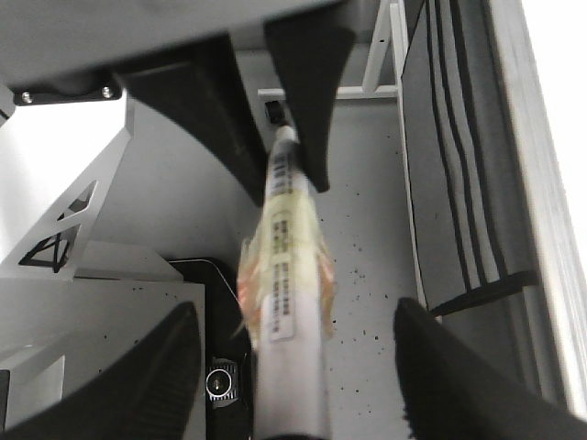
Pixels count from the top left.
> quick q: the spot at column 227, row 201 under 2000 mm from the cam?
Yes.
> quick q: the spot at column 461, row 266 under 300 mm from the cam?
No.
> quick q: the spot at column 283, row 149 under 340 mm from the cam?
Yes.
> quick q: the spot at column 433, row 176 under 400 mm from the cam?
No.
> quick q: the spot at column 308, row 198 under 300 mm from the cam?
Yes.
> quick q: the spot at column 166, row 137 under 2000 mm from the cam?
Yes.
